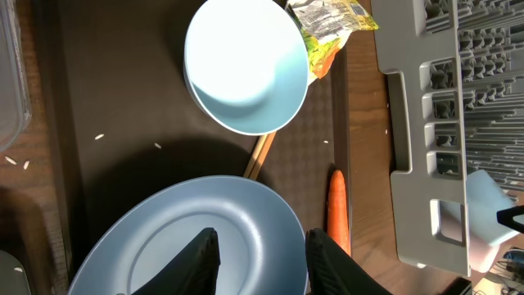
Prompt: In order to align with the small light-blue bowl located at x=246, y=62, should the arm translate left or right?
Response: left

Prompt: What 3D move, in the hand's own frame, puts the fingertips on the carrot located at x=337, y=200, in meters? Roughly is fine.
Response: right: 0.09 m, then down: 0.13 m, then forward: 0.20 m

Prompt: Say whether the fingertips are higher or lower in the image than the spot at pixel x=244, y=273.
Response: higher

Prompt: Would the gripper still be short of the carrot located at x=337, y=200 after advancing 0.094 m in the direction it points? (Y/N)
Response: Y

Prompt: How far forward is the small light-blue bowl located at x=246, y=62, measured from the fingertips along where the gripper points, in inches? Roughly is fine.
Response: about 8 in

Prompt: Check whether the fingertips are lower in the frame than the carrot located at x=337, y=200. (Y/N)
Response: Y

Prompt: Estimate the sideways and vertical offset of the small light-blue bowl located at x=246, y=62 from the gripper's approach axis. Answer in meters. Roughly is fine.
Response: left: 0.02 m, then up: 0.03 m

